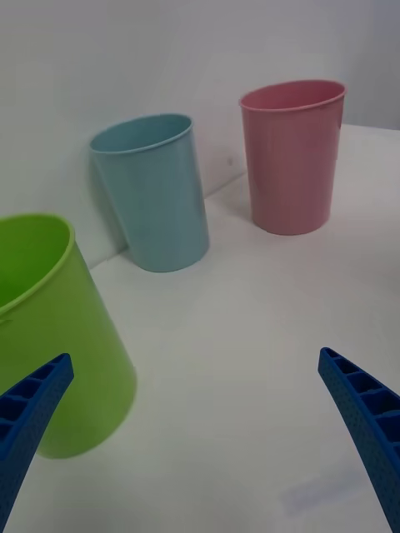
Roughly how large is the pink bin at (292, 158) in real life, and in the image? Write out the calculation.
True span: about 27.4 cm
Opposite edges: (291, 81), (306, 233)
Span in pixels = sqrt((306 - 291)^2 + (233 - 81)^2) = 153 px
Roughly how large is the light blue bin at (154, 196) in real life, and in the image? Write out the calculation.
True span: about 26.7 cm
Opposite edges: (138, 118), (162, 271)
Span in pixels = sqrt((162 - 138)^2 + (271 - 118)^2) = 155 px
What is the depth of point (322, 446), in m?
0.325
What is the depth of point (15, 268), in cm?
37.6
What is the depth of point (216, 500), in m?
0.308
